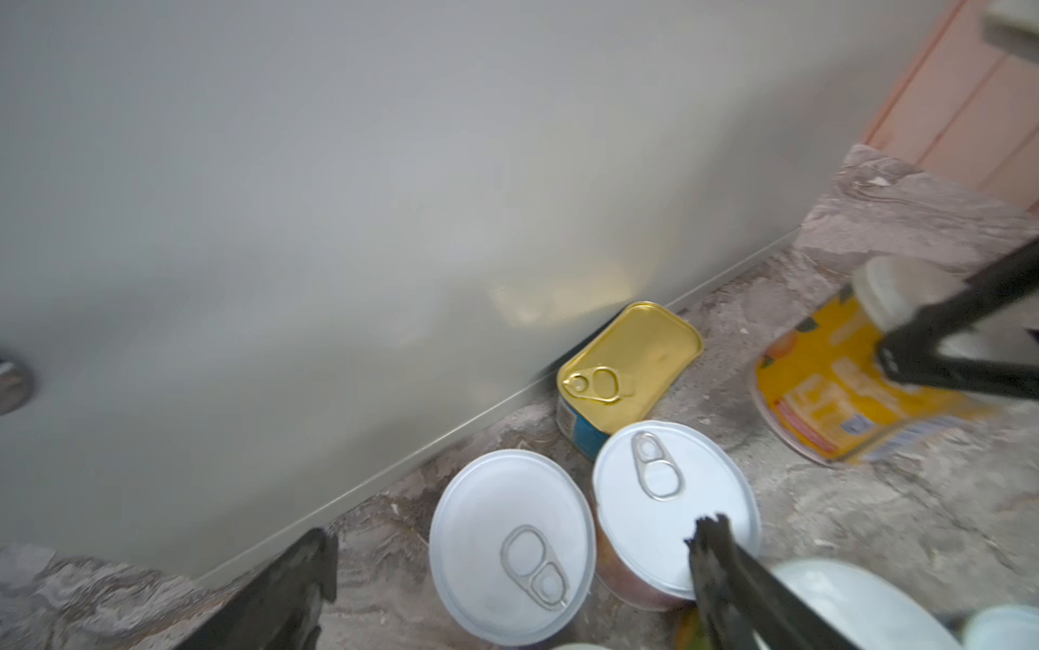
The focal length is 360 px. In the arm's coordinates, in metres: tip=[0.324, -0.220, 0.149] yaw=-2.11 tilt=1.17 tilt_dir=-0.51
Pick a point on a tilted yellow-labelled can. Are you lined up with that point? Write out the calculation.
Tilted yellow-labelled can: pixel (832, 394)
Where the gripper would land if lowered straight down: (515, 593)
Error right in the image ~ 0.139 m
Error up in the image ~ 0.060 m
Image right, in the arm's axes = (cos(yaw), sin(yaw)) = (cos(-2.11), sin(-2.11)) = (-0.513, -0.858)
Image up, in the arm's axes = (-sin(yaw), cos(yaw)) = (0.858, -0.513)
Move = error right * image right + error up * image up = 0.139 * (-0.513, -0.858) + 0.060 * (0.858, -0.513) = (-0.020, -0.150) m
New position = tip + move = (0.324, -0.220) + (-0.020, -0.150) = (0.304, -0.370) m
Length of the move = sqrt((-0.020)**2 + (-0.150)**2) = 0.151 m
Lined up (within 0.02 m)? 0.151 >= 0.02, so no
